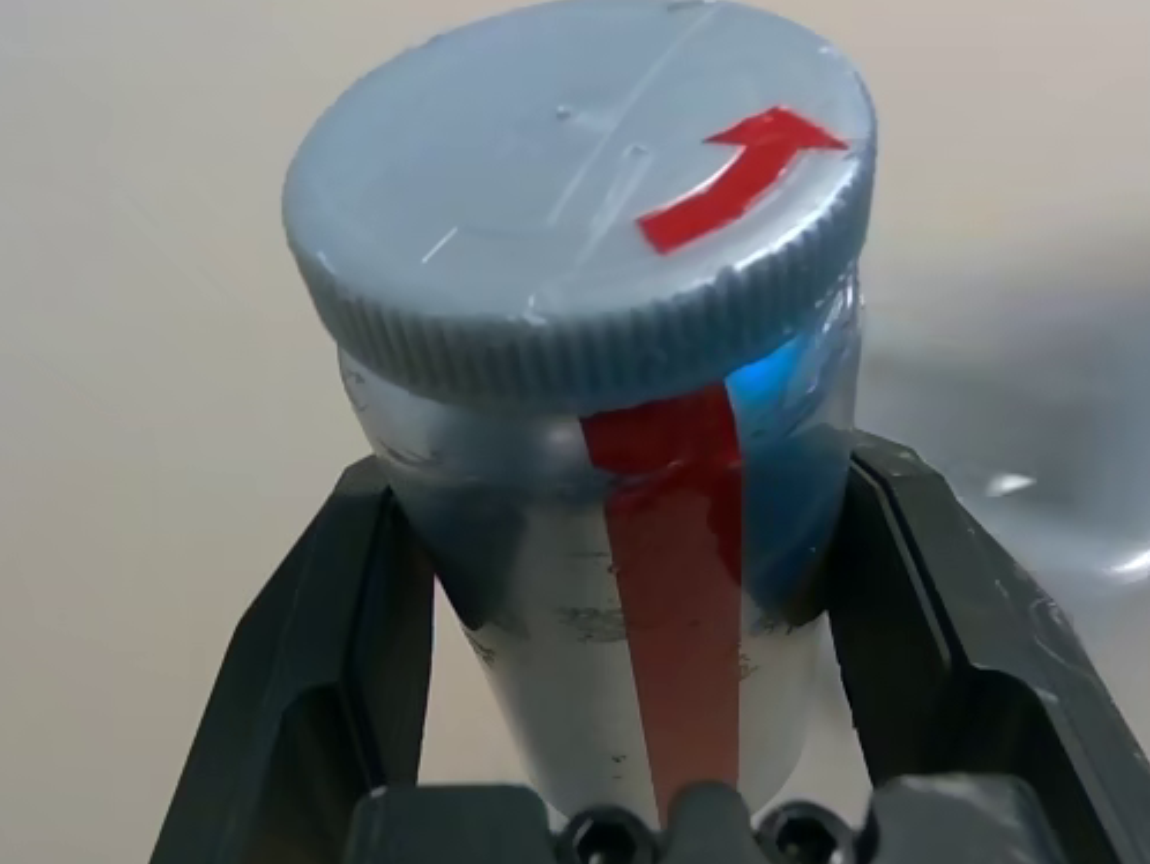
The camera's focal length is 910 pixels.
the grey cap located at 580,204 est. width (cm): 5.0
